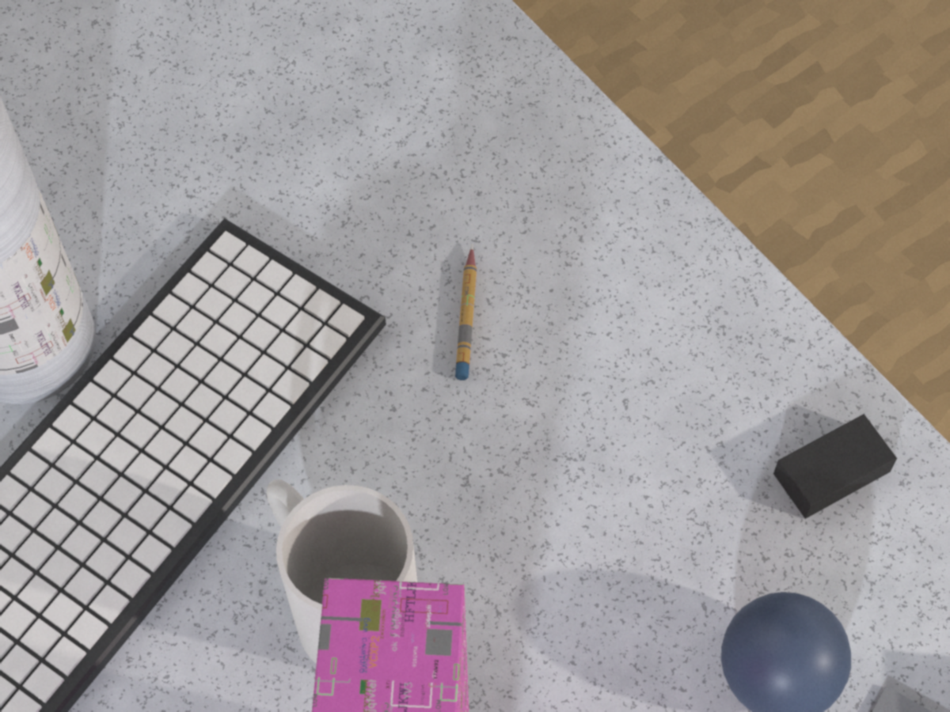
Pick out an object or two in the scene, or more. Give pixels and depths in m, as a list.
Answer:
- block (834, 466): 1.032 m

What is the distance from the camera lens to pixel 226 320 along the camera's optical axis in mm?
1086

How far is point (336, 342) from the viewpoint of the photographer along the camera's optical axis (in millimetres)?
1078

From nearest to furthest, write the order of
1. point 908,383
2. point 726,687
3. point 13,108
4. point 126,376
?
point 726,687 < point 126,376 < point 13,108 < point 908,383

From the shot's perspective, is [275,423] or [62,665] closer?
[62,665]

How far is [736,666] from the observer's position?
3.094 ft

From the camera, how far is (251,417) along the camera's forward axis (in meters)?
1.054

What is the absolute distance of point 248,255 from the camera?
3.635 feet

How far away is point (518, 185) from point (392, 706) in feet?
1.718

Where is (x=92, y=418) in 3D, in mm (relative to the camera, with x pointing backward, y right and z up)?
(-1058, -234, -38)

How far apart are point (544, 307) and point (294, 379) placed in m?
0.167

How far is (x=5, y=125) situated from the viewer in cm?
89.4

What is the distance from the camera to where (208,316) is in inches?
42.96

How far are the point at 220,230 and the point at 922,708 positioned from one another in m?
0.523

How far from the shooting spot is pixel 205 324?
1085 mm

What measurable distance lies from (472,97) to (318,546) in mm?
362

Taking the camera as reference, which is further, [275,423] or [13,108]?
[13,108]

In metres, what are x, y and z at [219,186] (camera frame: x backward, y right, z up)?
(-1.153, -0.170, 0.113)
